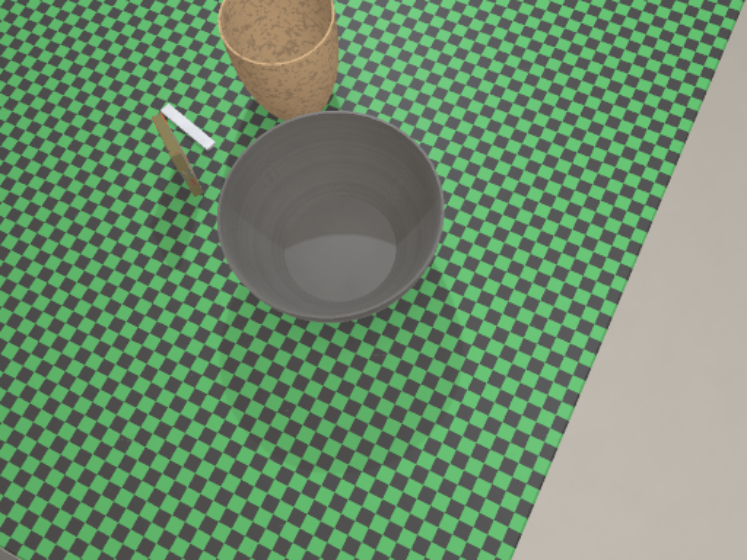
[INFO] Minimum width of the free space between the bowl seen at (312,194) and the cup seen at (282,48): 0.030 meters
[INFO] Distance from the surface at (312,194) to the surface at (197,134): 0.132 meters
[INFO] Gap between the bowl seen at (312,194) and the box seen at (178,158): 0.051 meters
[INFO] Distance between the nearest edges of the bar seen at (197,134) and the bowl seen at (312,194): 0.092 meters
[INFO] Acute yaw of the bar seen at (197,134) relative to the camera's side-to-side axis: 42 deg
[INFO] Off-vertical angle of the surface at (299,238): 90 deg
